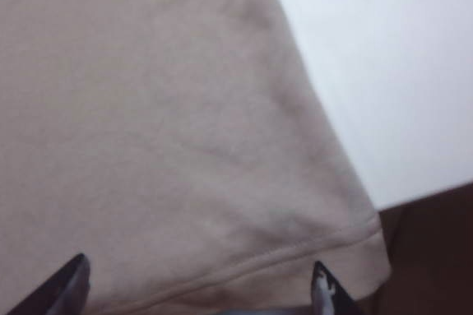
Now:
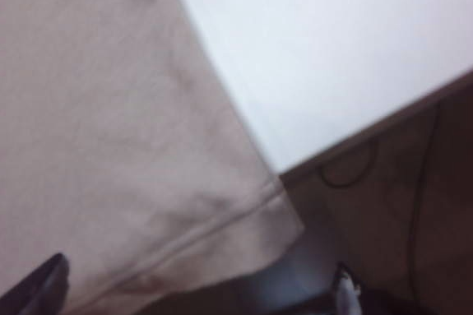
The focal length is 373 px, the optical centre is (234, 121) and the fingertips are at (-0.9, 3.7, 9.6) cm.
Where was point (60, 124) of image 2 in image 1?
[138, 122]
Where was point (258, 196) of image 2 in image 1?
[362, 228]
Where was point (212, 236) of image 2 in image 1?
[300, 260]
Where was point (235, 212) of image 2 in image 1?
[334, 240]
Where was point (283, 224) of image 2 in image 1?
[380, 261]
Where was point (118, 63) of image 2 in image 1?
[214, 76]
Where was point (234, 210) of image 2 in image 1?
[333, 238]
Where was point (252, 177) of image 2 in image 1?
[358, 209]
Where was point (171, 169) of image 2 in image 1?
[263, 187]
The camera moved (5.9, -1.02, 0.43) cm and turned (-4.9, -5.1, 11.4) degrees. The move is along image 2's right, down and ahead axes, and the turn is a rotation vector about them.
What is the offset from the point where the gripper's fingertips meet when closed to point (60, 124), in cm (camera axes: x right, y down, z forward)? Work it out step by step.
Match in image 1: (138, 122)
Lens distortion: small
Without the rotation = (138, 122) rotated by (4.9, 5.1, -11.4) degrees = (171, 106)
Disparity in x = 171 - 60 = 111 px
Pixels from centre = 171 - 234 = -63 px
Depth = (focal length * move right - pixels from centre * move ahead) / disparity = (373 * 5.9 - (-63) * 0.43) / 111 = (2200.7 - (-27.09)) / 111 = 2227.79 / 111 = 20.1 cm
Right of the camera = (x - centre x) * depth / focal length = (60 - 234) * 20.1 / 373 = -9.4 cm
Down from the camera = (y - centre y) * depth / focal length = (124 - 121) * 20.1 / 373 = 0.2 cm
Offset = (right, down, depth) - fingertips = (-9.4, 0.2, 20.1) - (-0.9, 3.7, 9.6) = (-8.5, -3.5, 10.5) cm
Is that point where the fingertips would close? no
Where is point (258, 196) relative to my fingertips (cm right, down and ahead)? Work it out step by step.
Match in image 1: (362, 228)
Lens distortion: small
Without the rotation = (362, 228) rotated by (4.9, 5.1, -11.4) degrees = (414, 167)
Disparity in x = 414 - 258 = 156 px
Pixels from centre = 414 - 234 = 180 px
Depth = (focal length * move right - pixels from centre * move ahead) / disparity = (373 * 5.9 - 180 * 0.43) / 156 = (2200.7 - 77.4) / 156 = 2123.3 / 156 = 13.6 cm
Right of the camera = (x - centre x) * depth / focal length = (258 - 234) * 13.6 / 373 = 0.9 cm
Down from the camera = (y - centre y) * depth / focal length = (196 - 121) * 13.6 / 373 = 2.7 cm
Offset = (right, down, depth) - fingertips = (0.9, 2.7, 13.6) - (-0.9, 3.7, 9.6) = (1.8, -1.0, 4.0) cm
Is that point where the fingertips would close? no
